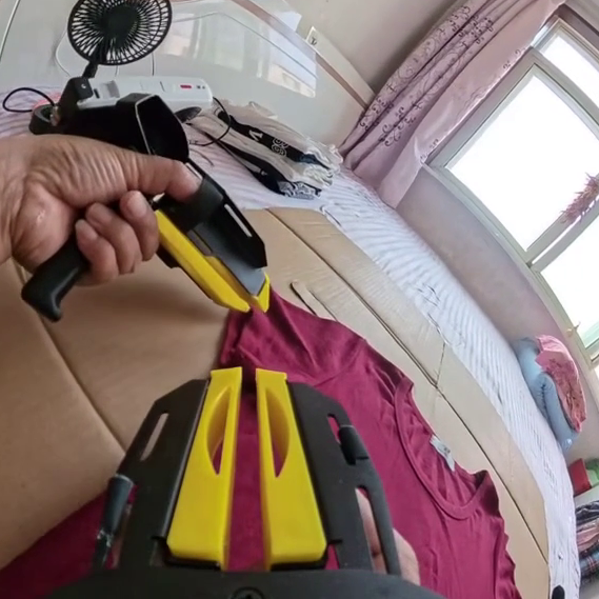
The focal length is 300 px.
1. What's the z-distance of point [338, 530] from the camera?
0.054 m.
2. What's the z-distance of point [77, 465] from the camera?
0.138 m.
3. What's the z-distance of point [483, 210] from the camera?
2.216 m.
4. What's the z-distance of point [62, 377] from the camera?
0.174 m.
